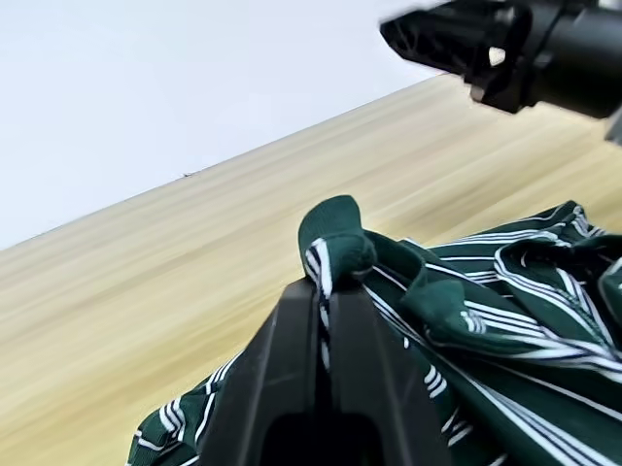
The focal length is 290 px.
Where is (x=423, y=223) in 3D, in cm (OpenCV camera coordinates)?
(10.3, -2.6, 27.9)

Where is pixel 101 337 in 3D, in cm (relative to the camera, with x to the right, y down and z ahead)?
(-19.7, 8.0, 27.2)

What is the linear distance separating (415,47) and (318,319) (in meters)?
0.211

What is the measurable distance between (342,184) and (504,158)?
0.651 ft

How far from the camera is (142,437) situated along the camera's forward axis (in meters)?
0.159

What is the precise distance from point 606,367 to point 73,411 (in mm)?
314

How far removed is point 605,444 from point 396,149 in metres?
0.446

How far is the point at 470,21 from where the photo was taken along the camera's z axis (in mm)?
172

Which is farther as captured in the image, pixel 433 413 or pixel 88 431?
pixel 88 431

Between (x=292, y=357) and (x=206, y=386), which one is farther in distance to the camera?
(x=206, y=386)

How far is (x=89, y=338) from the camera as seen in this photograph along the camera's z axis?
0.907 ft

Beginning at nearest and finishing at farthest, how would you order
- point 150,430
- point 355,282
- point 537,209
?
point 355,282 → point 150,430 → point 537,209

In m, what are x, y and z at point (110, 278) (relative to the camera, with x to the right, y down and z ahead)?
(-0.264, 0.035, 0.380)

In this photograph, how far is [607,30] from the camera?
0.138m

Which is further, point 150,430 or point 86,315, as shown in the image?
point 86,315

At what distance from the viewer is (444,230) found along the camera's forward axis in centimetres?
26.2

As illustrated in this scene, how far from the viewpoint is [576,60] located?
0.487ft

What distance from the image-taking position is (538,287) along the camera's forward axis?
0.581 ft

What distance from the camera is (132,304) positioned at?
30.7cm

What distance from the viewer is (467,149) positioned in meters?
0.398

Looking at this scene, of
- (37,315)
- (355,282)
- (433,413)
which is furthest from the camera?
(37,315)

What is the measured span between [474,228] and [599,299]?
0.339ft

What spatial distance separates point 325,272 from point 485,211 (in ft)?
0.800
